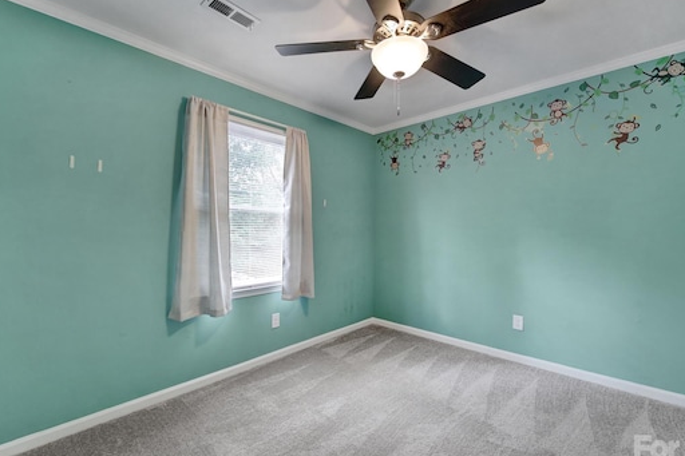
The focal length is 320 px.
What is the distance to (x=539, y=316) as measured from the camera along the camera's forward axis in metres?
2.78

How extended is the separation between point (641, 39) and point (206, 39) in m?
2.92

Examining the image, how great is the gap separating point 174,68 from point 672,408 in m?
4.22

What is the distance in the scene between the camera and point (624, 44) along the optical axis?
2.17m

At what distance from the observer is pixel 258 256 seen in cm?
291

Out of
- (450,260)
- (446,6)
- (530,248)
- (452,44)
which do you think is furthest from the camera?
(450,260)

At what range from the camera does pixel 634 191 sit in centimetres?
236

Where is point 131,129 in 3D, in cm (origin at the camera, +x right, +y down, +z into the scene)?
(-141, -66, 212)

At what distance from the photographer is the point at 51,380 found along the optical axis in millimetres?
1834

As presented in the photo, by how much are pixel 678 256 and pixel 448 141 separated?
2.02m

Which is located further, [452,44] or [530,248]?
[530,248]

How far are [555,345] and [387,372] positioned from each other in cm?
146

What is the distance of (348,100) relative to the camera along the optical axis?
314 cm

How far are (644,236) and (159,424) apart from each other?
3.58 m

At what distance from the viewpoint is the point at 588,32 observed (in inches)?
81.0

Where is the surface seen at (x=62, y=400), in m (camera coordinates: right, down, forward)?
(-1.64, 1.01, 1.86)

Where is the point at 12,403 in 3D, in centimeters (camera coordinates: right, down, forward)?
(-178, 95, 172)

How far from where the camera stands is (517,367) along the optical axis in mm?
2790

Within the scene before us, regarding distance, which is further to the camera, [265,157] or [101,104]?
[265,157]

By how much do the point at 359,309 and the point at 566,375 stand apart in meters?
2.06

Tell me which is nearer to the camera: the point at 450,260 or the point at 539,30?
the point at 539,30

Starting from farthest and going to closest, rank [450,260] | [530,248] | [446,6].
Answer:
[450,260] > [530,248] > [446,6]

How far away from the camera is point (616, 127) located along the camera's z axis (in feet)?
7.97
